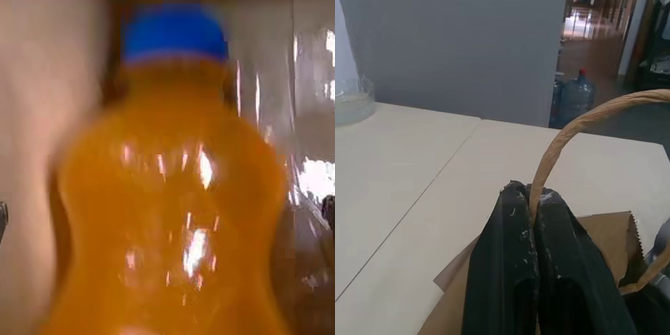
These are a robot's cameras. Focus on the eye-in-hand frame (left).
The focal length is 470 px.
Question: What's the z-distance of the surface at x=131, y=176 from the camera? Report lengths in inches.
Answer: 4.0in

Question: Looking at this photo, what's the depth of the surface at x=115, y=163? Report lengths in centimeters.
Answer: 10.4cm

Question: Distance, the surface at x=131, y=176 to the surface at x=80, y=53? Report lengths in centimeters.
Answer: 4.9cm

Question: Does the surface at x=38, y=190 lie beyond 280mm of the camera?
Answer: no

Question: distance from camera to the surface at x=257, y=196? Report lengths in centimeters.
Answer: 10.8cm

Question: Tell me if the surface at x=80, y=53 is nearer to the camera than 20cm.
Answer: yes

